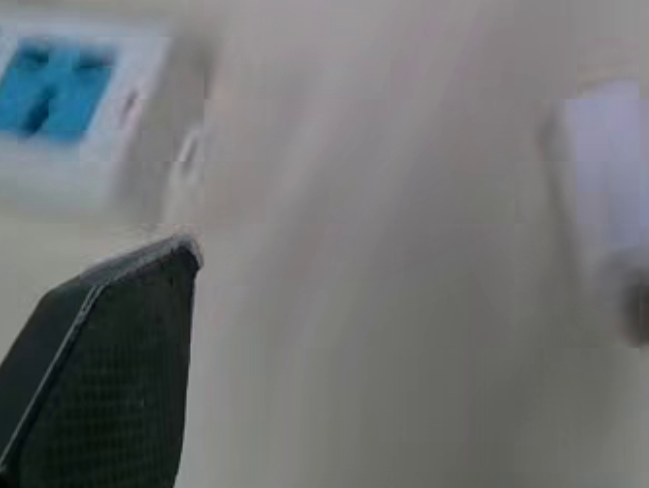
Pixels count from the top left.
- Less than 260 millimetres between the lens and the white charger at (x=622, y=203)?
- yes
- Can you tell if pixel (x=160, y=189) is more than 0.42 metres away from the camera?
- no
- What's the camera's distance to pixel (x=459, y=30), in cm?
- About 22.0 centimetres.
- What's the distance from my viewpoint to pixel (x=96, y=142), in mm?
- Depth: 197 millimetres.
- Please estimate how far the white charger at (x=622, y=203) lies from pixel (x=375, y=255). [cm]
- They're about 6.4 centimetres apart.
